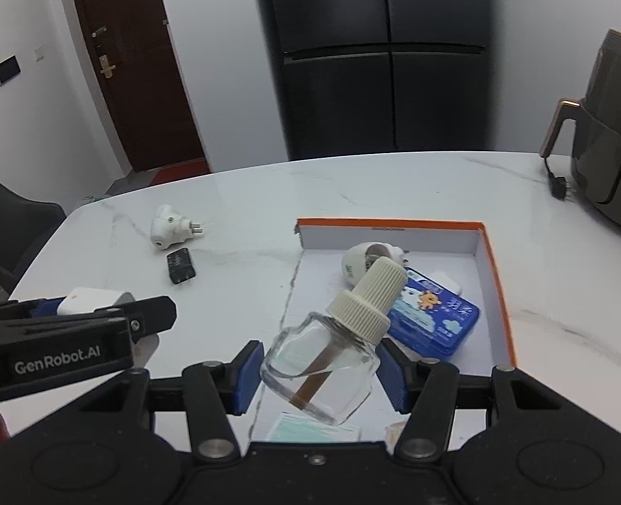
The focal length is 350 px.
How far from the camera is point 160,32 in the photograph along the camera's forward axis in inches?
68.43

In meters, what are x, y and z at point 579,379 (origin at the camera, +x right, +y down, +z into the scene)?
(0.273, 0.126, 0.256)

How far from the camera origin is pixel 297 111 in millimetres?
1303

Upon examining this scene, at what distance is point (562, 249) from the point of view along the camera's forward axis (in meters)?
0.387

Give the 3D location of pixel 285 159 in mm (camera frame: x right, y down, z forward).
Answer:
(-107, -393, 1434)

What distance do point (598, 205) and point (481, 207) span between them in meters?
0.208

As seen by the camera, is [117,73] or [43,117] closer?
[43,117]

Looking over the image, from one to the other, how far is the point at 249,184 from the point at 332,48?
0.856 meters

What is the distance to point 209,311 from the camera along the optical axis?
0.403 meters

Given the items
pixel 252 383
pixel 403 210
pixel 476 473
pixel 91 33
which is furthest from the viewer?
pixel 91 33

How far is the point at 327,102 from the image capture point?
127.2cm

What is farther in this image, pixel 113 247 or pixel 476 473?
pixel 113 247

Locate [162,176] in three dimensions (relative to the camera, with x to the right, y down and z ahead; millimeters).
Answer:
(-1067, -552, 2315)

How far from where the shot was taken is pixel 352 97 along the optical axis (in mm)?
1254

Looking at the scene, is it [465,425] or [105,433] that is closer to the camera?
[105,433]

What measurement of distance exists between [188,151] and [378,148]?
4.997 ft

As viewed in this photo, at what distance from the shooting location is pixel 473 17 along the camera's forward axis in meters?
0.995

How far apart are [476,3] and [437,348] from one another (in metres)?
1.338

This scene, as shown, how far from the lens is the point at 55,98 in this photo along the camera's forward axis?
5.315 ft

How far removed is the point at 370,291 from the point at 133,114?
2.588 meters

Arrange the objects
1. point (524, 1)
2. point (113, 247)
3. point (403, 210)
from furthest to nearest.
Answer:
point (524, 1) → point (113, 247) → point (403, 210)

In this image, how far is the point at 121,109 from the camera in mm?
2099

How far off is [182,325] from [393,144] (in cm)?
123.9
